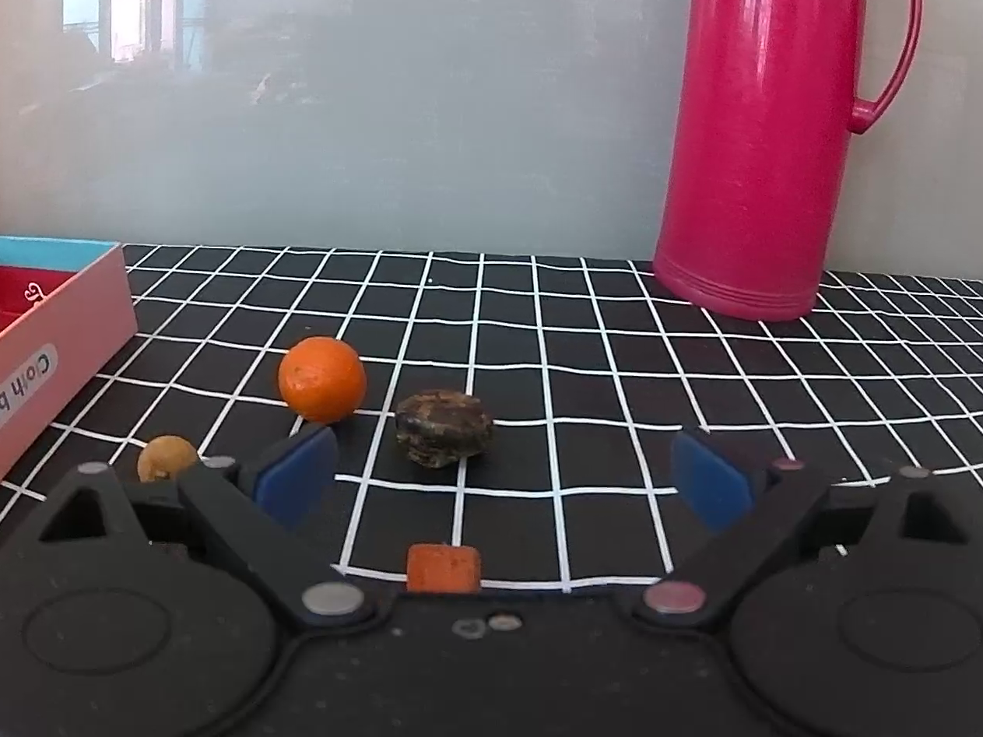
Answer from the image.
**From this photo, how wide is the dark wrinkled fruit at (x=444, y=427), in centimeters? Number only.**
4

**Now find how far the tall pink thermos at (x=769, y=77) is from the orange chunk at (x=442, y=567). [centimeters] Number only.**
34

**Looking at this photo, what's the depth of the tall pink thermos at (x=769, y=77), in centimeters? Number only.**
33

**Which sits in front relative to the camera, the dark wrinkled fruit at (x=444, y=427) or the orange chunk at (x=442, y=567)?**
orange chunk

